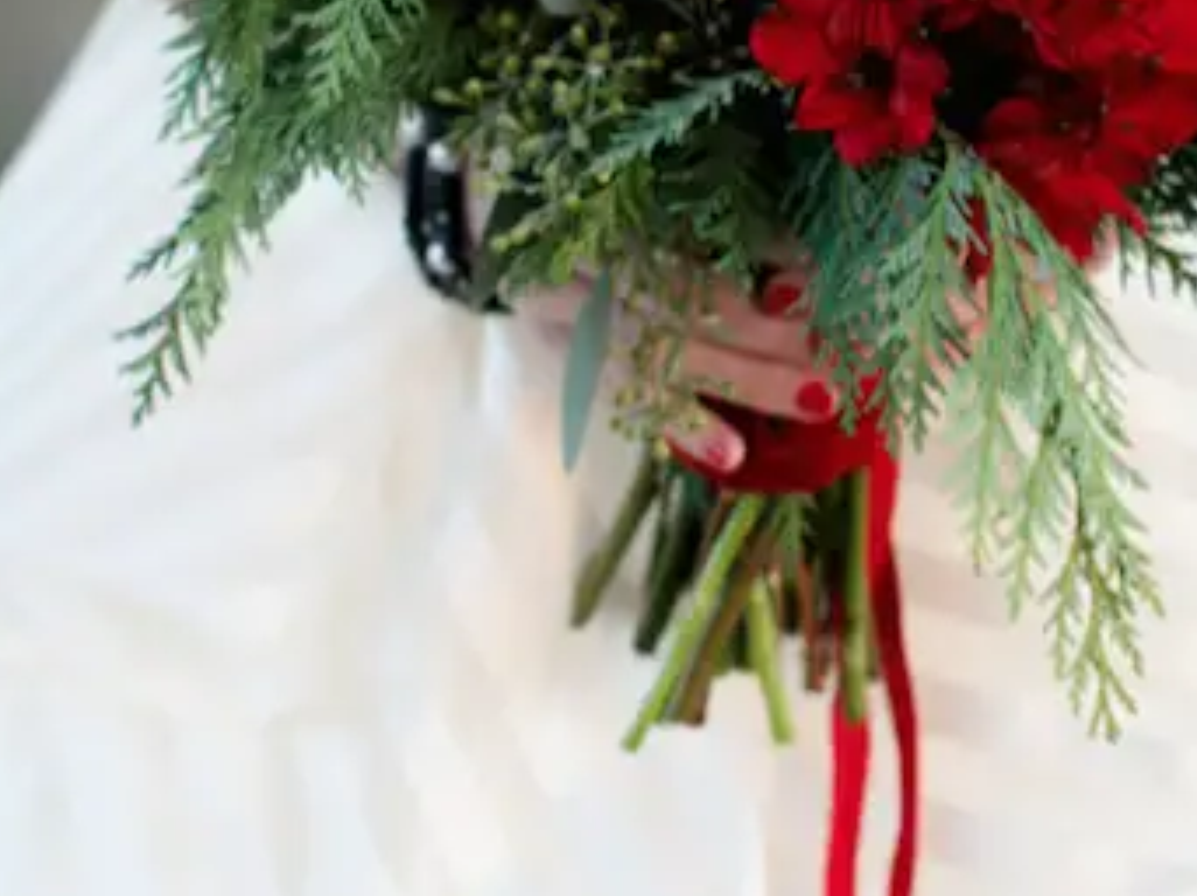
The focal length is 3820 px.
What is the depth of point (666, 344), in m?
1.109
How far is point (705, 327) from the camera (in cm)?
109.6
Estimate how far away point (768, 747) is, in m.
1.188
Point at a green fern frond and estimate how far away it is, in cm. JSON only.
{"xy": [1051, 463], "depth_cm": 98.0}
